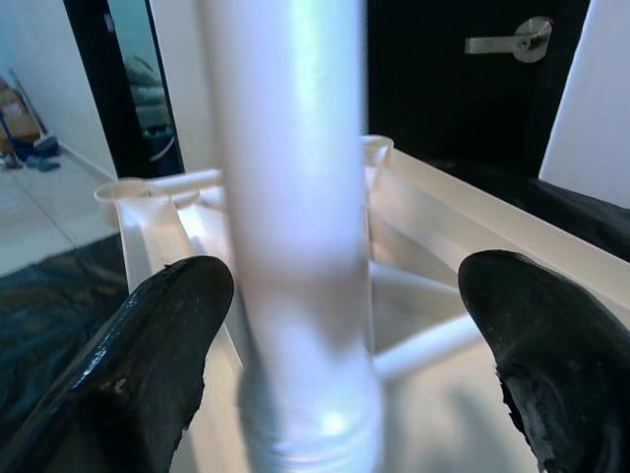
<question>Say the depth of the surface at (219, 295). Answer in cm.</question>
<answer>9.6 centimeters.</answer>
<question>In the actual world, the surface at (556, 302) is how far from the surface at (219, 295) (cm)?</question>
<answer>7.1 centimeters.</answer>
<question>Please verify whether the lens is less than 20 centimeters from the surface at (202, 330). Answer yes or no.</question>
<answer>Yes.</answer>
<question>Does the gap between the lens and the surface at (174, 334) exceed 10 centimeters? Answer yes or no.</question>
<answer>No.</answer>
